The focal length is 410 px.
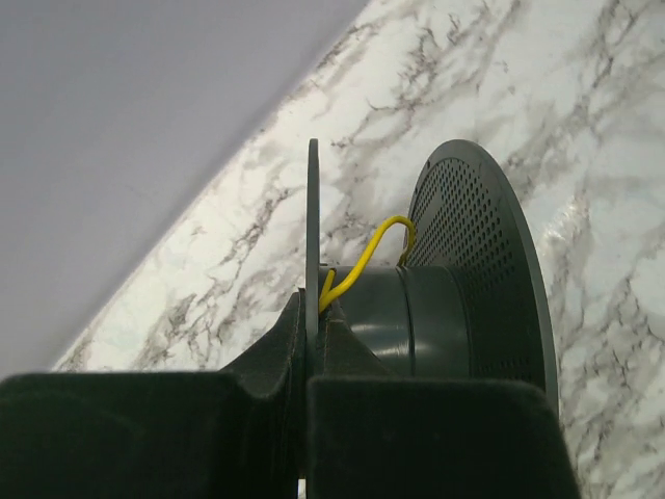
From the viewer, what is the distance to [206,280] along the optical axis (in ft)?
1.361

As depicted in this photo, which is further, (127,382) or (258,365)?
(258,365)

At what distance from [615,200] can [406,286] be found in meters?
0.245

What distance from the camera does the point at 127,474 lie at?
0.030 metres

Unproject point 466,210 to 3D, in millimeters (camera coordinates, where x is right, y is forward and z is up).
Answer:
(52, 160, 17)

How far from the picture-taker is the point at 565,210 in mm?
327

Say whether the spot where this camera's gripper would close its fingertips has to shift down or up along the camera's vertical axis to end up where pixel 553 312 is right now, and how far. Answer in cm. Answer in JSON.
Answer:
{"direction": "down", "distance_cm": 2.6}

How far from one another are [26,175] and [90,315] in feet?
0.638

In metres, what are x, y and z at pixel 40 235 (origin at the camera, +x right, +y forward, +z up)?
(-0.256, 0.349, 0.016)

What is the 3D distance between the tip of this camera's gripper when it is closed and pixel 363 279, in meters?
0.034

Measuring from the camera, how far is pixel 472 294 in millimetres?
155

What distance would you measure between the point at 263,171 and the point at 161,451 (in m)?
0.410

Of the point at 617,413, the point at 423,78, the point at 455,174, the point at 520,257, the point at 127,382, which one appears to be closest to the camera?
the point at 127,382

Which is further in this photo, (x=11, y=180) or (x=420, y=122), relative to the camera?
(x=420, y=122)

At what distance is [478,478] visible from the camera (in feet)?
0.096

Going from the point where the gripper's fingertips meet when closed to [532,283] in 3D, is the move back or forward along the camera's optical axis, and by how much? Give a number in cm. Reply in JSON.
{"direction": "back", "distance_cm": 3.4}

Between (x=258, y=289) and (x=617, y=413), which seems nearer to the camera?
(x=617, y=413)

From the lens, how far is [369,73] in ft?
1.345

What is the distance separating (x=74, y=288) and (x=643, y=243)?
0.516 m

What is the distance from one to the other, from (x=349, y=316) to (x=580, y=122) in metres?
0.299

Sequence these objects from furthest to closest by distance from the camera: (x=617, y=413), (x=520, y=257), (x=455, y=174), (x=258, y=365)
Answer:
(x=617, y=413) → (x=455, y=174) → (x=520, y=257) → (x=258, y=365)

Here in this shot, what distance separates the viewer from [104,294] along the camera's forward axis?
0.446m

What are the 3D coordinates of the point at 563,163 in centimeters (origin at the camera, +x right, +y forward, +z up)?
(19.0, 33.5, 7.5)

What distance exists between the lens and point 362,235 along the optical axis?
1.228ft

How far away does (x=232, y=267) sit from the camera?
40.9 centimetres

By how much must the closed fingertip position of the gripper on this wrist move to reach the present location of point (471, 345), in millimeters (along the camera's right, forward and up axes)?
(59, 7, -16)

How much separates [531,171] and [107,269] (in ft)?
1.399
